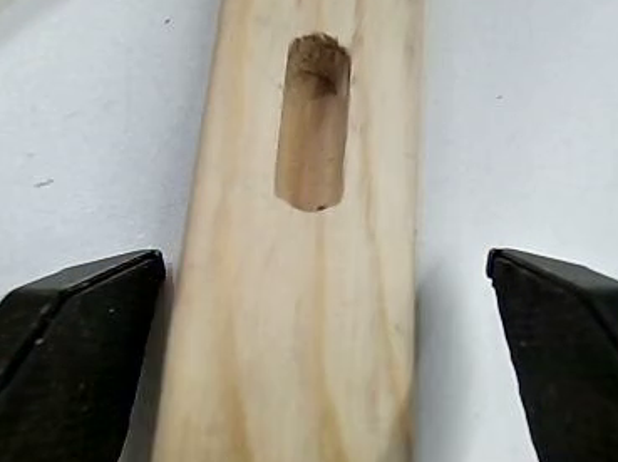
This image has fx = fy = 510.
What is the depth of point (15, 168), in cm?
10.6
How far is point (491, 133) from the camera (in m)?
0.12
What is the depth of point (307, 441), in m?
0.07
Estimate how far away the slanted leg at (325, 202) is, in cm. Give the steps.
Real span ~ 3.6 cm
Edge pixels: (191, 200), (416, 205)
Span in the image = sqrt((416 - 191)**2 + (205 - 200)**2) = 225 px
Depth = focal length * real span / span in the image = 510 * 3.6 / 225 = 8.2 cm
